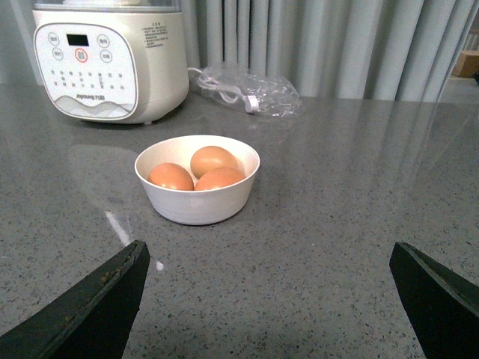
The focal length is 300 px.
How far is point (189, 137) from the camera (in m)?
0.335
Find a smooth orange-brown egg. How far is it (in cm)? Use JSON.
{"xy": [168, 175], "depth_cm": 26.8}
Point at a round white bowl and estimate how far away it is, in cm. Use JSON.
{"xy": [185, 207], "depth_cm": 25.2}
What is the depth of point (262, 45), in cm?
63.8
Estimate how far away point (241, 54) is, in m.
0.654
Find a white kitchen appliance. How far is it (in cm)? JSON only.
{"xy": [112, 55], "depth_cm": 40.4}
